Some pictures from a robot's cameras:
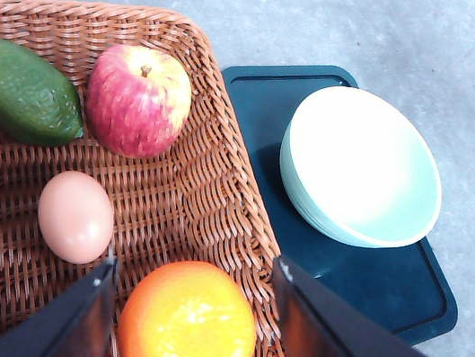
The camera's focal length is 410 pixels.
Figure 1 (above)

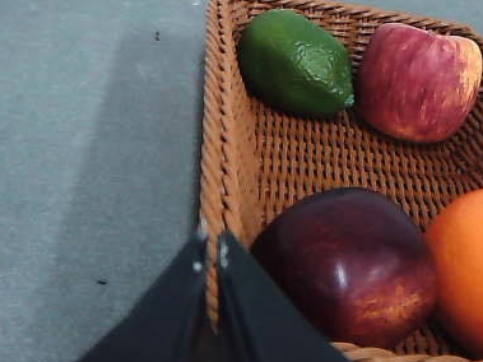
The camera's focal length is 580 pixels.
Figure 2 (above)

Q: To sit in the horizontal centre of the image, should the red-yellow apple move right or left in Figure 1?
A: Right.
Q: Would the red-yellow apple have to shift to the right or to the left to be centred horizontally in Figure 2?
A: Left.
